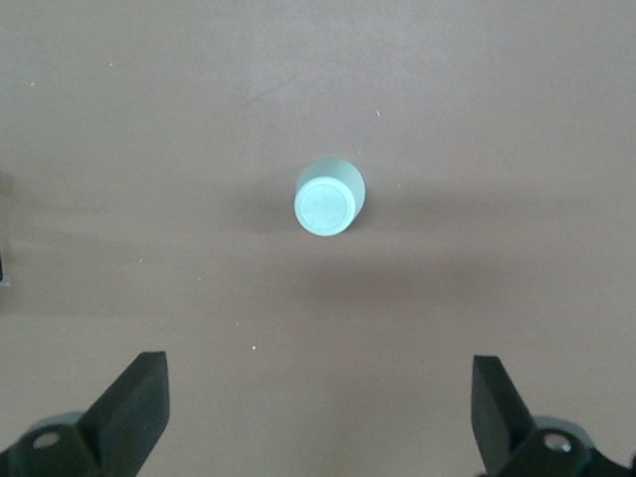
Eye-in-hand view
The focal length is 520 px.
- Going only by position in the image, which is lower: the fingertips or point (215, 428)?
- point (215, 428)
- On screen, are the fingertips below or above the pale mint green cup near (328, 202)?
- below
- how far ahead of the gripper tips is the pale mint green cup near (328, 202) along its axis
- 12.5 inches
